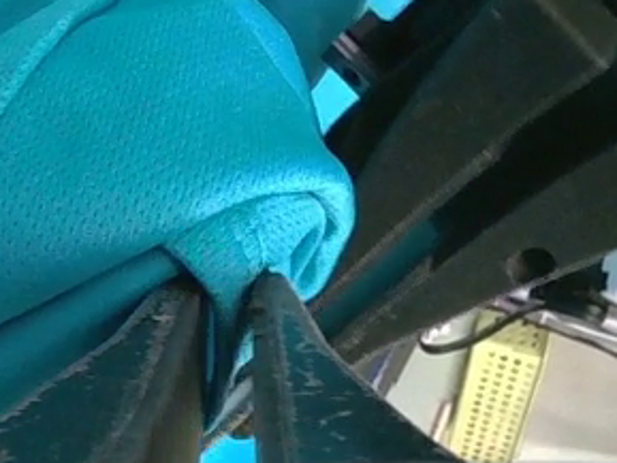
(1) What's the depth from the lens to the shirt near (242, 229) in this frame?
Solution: Maybe 5.1 in.
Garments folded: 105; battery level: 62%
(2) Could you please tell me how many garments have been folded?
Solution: 105 garments
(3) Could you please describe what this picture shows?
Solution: A close-up of teal mesh fabric pinched between dark, worn gripper fingers, with black bars and a yellow perforated object in the background.
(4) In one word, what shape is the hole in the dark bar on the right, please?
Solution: Round
